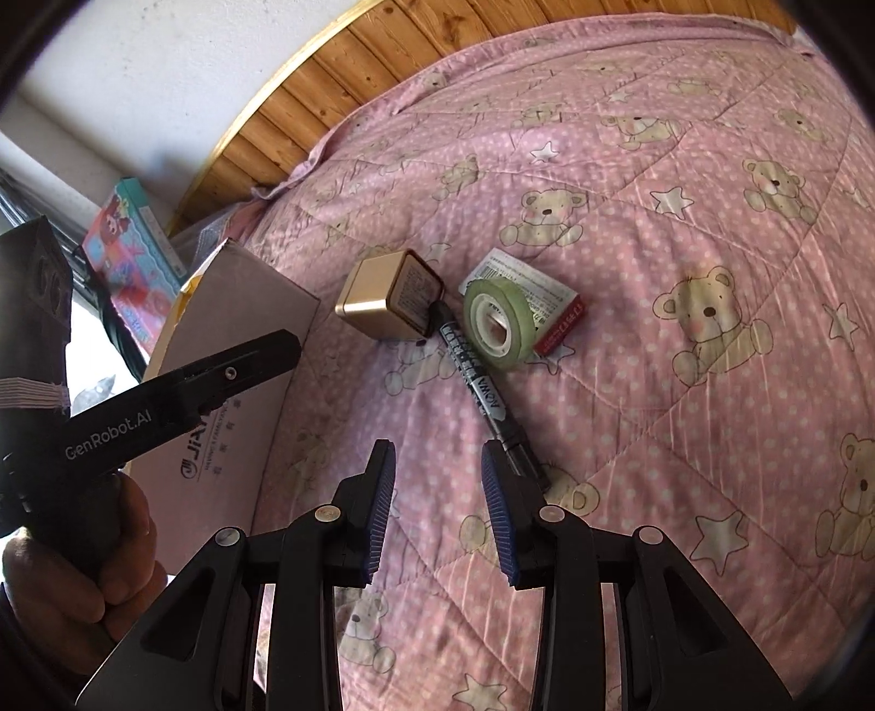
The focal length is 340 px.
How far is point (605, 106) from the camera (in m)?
0.219
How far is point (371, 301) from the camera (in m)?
0.201
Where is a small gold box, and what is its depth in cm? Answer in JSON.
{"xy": [387, 295], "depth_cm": 19.5}
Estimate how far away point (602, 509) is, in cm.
12.3
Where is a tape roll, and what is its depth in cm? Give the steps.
Pixel: (508, 312)
Opposite edges: (480, 279), (517, 363)
Size in pixels = sqrt((517 - 480)^2 + (363 - 279)^2) = 92 px
Actual size: about 4.6 cm
Depth = focal length * actual size / size in pixels = 340 * 4.6 / 92 = 17.0 cm
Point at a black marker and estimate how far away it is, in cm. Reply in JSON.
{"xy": [506, 428], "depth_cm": 15.6}
